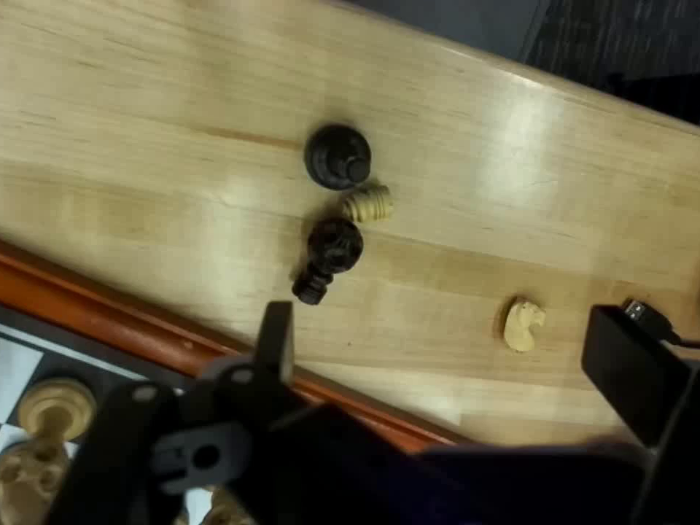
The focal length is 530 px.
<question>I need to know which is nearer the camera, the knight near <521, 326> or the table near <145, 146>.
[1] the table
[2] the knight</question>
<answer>[1]</answer>
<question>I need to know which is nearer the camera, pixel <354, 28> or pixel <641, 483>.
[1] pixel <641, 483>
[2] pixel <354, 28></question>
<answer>[1]</answer>
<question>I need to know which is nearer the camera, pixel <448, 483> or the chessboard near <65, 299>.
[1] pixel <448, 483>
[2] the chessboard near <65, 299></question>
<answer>[1]</answer>
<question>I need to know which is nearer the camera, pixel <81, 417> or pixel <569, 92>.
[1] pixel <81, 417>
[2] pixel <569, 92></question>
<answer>[1]</answer>
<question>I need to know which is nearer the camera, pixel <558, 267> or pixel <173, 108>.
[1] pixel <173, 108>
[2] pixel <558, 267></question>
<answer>[1]</answer>
